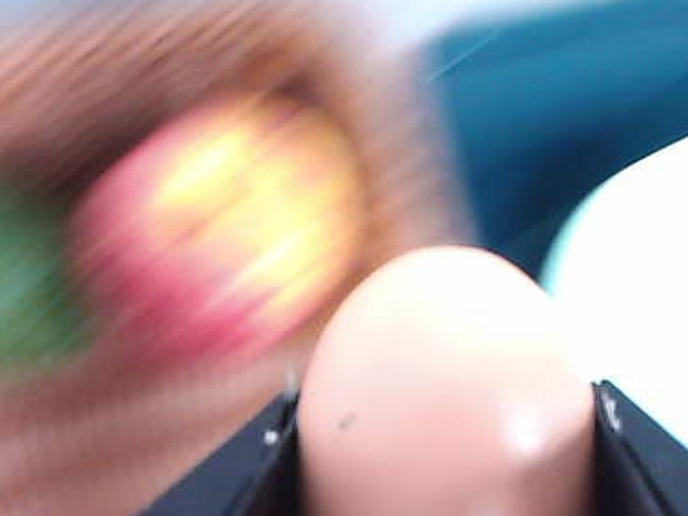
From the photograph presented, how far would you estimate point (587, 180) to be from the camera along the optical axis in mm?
339

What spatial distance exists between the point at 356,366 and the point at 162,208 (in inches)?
5.55

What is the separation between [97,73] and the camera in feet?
0.892

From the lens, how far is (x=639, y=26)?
1.161ft

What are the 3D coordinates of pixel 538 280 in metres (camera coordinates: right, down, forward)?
(0.079, 0.010, 0.331)

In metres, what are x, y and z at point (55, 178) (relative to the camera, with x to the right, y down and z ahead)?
(-0.097, -0.027, 0.295)

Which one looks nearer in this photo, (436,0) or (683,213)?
(683,213)

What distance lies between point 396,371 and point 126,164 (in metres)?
0.159

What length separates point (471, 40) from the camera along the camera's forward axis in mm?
342

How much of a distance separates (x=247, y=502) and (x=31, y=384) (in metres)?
0.214

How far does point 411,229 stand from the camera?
0.871 feet

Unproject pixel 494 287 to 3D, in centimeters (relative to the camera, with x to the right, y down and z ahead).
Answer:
(2.1, 0.4, 11.5)

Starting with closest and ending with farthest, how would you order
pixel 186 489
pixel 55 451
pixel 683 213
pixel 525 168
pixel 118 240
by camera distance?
pixel 186 489 → pixel 118 240 → pixel 55 451 → pixel 683 213 → pixel 525 168

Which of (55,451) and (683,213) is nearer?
(55,451)

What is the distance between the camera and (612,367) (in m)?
0.311

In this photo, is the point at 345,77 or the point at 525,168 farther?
the point at 525,168

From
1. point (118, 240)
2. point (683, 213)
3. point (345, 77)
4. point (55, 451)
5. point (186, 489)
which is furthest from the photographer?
point (683, 213)

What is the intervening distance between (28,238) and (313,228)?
0.083 meters

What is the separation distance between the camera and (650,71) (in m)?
0.351

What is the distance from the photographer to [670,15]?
356mm

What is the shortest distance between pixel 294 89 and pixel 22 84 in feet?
0.272

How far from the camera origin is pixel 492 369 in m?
0.107

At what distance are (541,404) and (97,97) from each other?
215 millimetres
